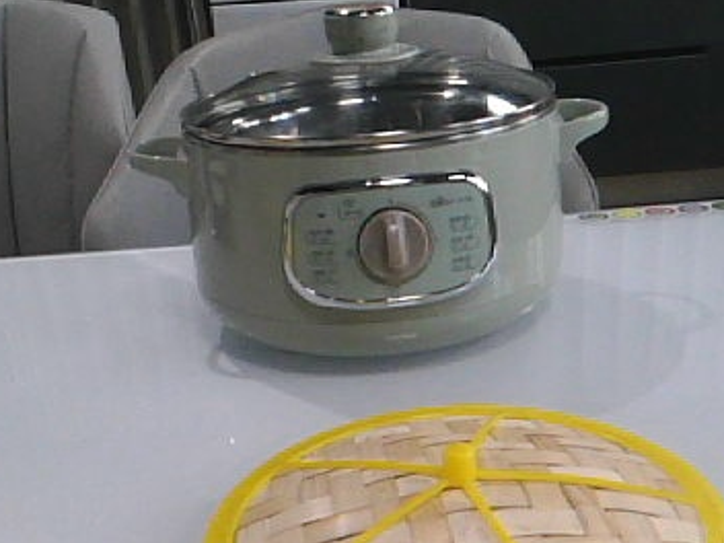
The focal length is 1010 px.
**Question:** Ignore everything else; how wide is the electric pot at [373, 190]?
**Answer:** 256mm

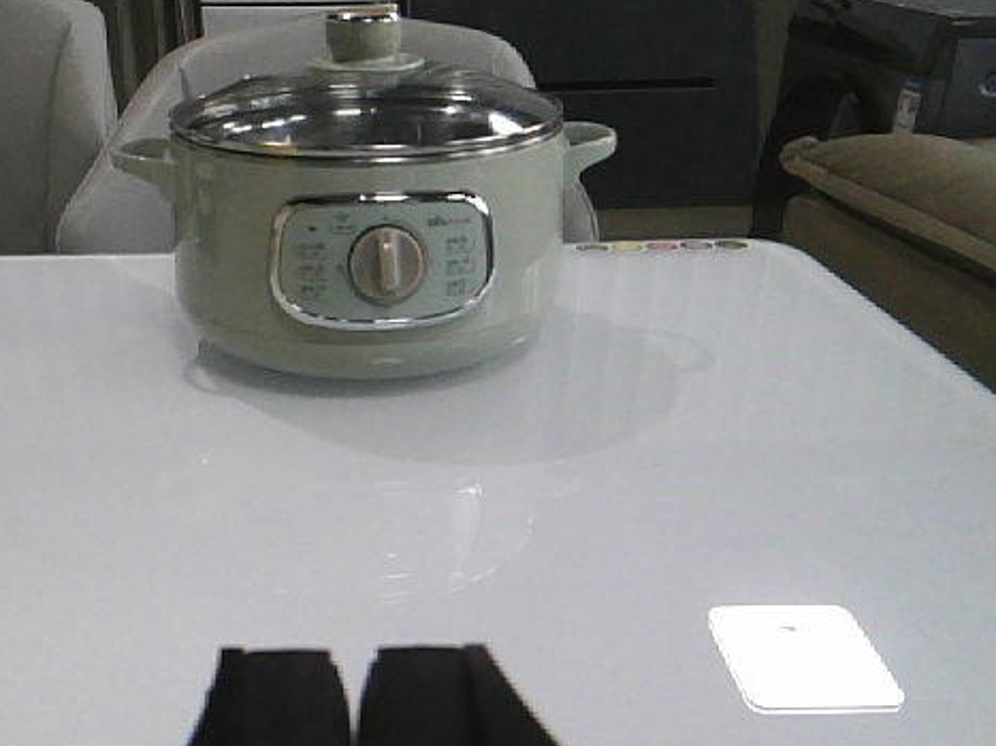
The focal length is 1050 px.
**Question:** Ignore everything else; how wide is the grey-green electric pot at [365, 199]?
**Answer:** 255mm

